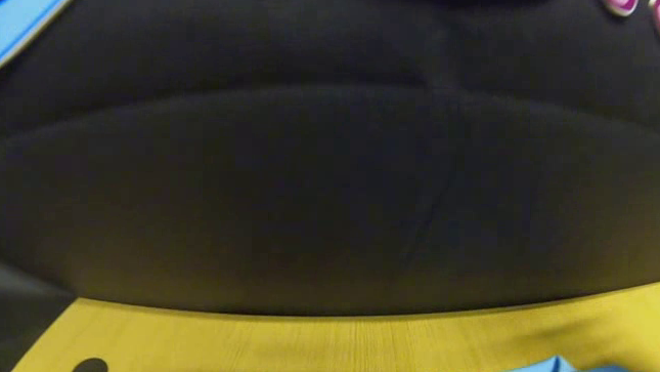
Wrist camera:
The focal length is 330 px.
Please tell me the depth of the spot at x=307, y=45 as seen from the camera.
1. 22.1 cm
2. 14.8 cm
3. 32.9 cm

2

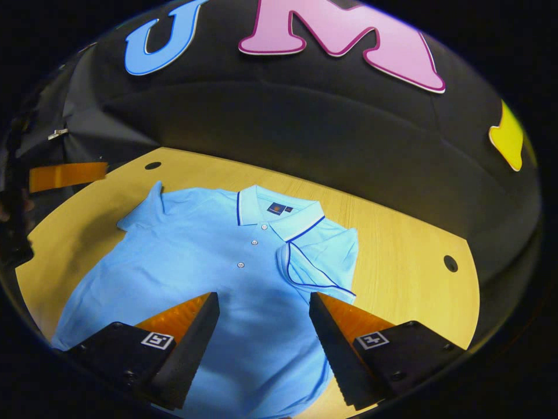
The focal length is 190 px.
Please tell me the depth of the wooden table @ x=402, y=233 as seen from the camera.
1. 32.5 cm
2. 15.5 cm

1

